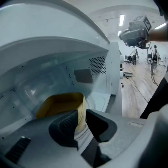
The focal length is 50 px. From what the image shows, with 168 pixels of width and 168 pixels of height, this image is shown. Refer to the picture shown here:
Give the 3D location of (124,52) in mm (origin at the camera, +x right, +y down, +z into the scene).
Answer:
(3379, -2659, 3086)

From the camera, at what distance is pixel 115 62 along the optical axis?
0.17m

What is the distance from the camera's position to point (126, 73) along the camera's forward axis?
180.4 cm

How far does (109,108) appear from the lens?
19.6 cm

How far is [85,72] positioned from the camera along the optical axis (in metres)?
0.21

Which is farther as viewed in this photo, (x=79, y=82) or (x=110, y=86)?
(x=79, y=82)

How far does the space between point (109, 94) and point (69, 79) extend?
238 mm

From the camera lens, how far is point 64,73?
0.29m

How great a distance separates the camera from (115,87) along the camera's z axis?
0.21 meters

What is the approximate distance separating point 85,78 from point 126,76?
93.58 inches

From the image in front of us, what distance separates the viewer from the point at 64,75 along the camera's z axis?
0.965ft

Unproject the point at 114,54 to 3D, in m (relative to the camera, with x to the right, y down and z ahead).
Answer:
(0.113, -0.109, 0.152)

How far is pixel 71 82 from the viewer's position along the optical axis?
0.31m

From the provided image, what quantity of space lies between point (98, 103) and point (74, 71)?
0.621 ft

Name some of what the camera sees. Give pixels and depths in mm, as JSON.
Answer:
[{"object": "yellow container", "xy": [60, 101], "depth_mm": 185}]

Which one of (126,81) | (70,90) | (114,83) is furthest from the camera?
(126,81)

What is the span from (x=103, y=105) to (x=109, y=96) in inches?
2.06

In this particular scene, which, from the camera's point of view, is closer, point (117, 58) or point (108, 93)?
point (117, 58)
